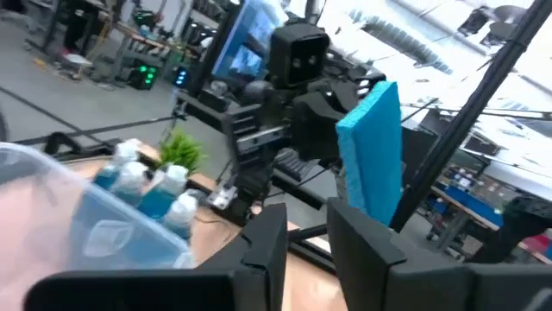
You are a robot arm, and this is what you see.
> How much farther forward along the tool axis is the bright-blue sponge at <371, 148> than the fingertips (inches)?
2.9 in
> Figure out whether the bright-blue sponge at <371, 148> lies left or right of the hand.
right
